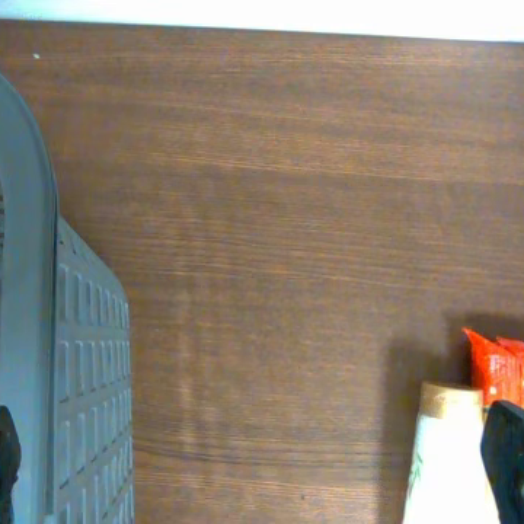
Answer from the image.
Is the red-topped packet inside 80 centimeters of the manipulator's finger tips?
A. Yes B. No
A
